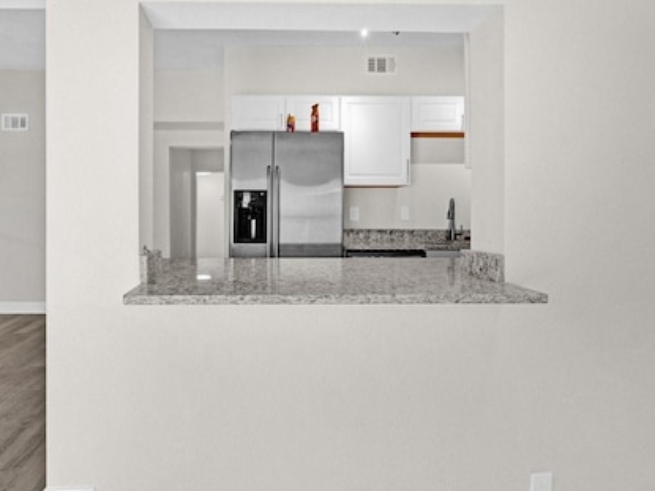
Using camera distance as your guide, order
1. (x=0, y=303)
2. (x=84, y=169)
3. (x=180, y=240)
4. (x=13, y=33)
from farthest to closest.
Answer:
(x=180, y=240) → (x=0, y=303) → (x=13, y=33) → (x=84, y=169)

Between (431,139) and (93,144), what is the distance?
4066 millimetres

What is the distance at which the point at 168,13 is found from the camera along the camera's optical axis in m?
2.25

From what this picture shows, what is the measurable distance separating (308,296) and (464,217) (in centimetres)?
404

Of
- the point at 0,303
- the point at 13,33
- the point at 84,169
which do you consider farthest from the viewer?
the point at 0,303

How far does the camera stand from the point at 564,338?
233 cm

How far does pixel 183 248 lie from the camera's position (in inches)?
314

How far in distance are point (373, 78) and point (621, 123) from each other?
3542 mm

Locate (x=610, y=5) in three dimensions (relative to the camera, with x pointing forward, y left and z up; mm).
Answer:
(2313, -916, 784)

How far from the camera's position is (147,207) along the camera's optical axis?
236 cm

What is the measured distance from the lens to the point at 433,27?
8.34 feet

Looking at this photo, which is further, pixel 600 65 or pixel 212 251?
pixel 212 251

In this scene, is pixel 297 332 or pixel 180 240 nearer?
pixel 297 332

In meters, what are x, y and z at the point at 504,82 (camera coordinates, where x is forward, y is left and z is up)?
(2.31, -0.58, 0.54)

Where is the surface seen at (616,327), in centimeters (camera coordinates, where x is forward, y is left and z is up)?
(235, -94, -27)

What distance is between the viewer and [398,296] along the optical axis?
2135 mm

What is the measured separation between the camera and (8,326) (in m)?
5.92

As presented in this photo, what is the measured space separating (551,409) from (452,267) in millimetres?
698

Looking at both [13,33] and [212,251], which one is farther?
[212,251]

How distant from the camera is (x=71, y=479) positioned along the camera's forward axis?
7.10ft

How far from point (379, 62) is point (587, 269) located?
12.2 feet

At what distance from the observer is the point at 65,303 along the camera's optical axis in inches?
84.6

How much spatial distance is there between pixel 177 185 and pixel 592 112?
19.2ft
